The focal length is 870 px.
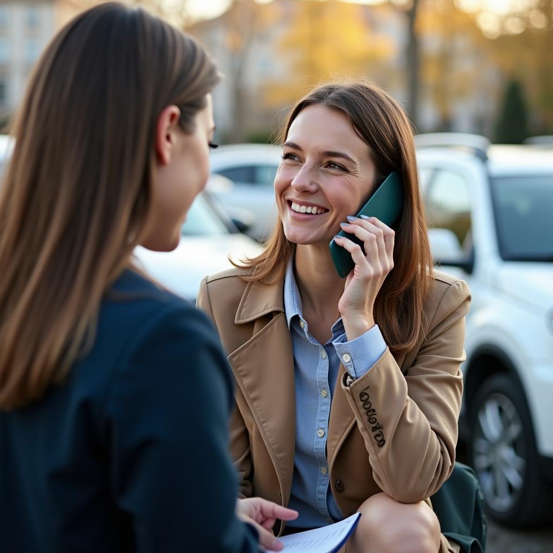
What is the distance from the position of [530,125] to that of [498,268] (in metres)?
37.3

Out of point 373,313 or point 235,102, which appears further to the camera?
point 235,102

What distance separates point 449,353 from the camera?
2.84 meters

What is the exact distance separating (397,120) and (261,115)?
66.9 m

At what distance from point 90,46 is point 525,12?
112ft

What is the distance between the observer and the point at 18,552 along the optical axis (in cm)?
146

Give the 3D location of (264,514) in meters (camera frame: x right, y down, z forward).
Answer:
(-0.03, 0.62, 2.27)

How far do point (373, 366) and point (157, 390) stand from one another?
1.23m

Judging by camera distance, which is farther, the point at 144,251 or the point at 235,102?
the point at 235,102

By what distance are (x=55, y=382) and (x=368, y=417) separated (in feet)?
4.20

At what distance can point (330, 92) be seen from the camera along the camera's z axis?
299 cm

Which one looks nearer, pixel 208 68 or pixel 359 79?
pixel 208 68

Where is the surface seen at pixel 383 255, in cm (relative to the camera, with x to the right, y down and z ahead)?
(34, -7, 274)

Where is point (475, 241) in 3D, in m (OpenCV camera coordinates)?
(1.21, -0.21, 5.29)

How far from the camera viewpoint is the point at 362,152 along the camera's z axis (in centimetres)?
299

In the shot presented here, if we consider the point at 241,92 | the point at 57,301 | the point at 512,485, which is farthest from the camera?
the point at 241,92

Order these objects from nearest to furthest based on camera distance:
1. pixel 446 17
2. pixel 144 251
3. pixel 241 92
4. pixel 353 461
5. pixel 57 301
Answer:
1. pixel 57 301
2. pixel 353 461
3. pixel 144 251
4. pixel 446 17
5. pixel 241 92

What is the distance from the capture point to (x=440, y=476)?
259 cm

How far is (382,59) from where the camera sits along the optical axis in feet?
154

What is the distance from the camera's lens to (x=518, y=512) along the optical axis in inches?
183

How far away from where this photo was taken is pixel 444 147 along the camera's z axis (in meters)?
6.51

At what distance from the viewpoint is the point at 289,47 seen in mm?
41155

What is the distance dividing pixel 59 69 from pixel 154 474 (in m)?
0.70
